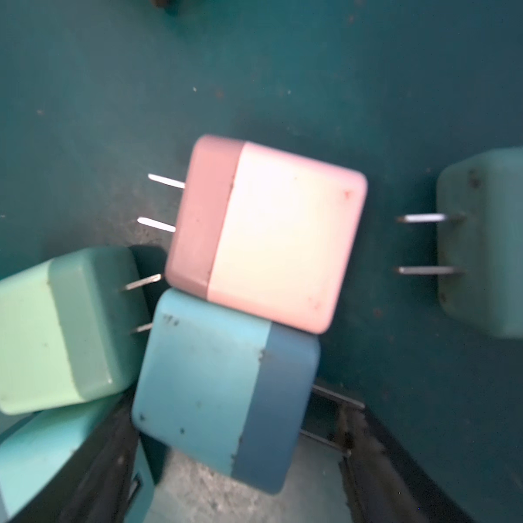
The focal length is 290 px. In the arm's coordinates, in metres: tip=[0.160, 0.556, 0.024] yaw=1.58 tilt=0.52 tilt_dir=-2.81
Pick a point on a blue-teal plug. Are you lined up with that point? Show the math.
Blue-teal plug: at (218, 385)
Where the gripper would land: (244, 419)
Gap right in the picture ≈ -0.004 m
Gap up in the picture ≈ 0.018 m
Picture right, in the arm's axes = (cos(yaw), sin(yaw)) = (cos(1.58), sin(1.58)) = (-0.009, 1.000)
Picture up, in the arm's axes = (-sin(yaw), cos(yaw)) = (-1.000, -0.009)
Move = gap right · picture right + gap up · picture up = -0.004 · (-0.009, 1.000) + 0.018 · (-1.000, -0.009) = (-0.018, -0.004) m
New position = tip + move = (0.160, 0.556) + (-0.018, -0.004) = (0.142, 0.552) m
Length of the move = √((-0.018)² + (-0.004)²) = 0.018 m
Lined up (within 0.02 m)? 0.018 < 0.02, so yes
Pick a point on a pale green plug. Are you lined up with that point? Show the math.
Pale green plug: at (47, 331)
Where the gripper would land: (244, 419)
Gap right in the picture ≈ -0.058 m
Gap up in the picture ≈ 0.028 m
Picture right, in the arm's axes = (cos(yaw), sin(yaw)) = (cos(1.58), sin(1.58)) = (-0.009, 1.000)
Picture up, in the arm's axes = (-sin(yaw), cos(yaw)) = (-1.000, -0.009)
Move = gap right · picture right + gap up · picture up = -0.058 · (-0.009, 1.000) + 0.028 · (-1.000, -0.009) = (-0.027, -0.058) m
New position = tip + move = (0.160, 0.556) + (-0.027, -0.058) = (0.133, 0.498) m
Length of the move = √((-0.027)² + (-0.058)²) = 0.064 m
Lined up (within 0.02 m)? 0.064 ≥ 0.02, so no
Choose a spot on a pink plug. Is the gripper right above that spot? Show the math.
Pink plug: at (272, 236)
Where the gripper would land: (244, 419)
Gap right in the picture ≈ 0.009 m
Gap up in the picture ≈ 0.054 m
Picture right, in the arm's axes = (cos(yaw), sin(yaw)) = (cos(1.58), sin(1.58)) = (-0.009, 1.000)
Picture up, in the arm's axes = (-sin(yaw), cos(yaw)) = (-1.000, -0.009)
Move = gap right · picture right + gap up · picture up = 0.009 · (-0.009, 1.000) + 0.054 · (-1.000, -0.009) = (-0.054, 0.009) m
New position = tip + move = (0.160, 0.556) + (-0.054, 0.009) = (0.106, 0.565) m
Length of the move = √((-0.054)² + 0.009²) = 0.055 m
Lined up (within 0.02 m)? 0.055 ≥ 0.02, so no
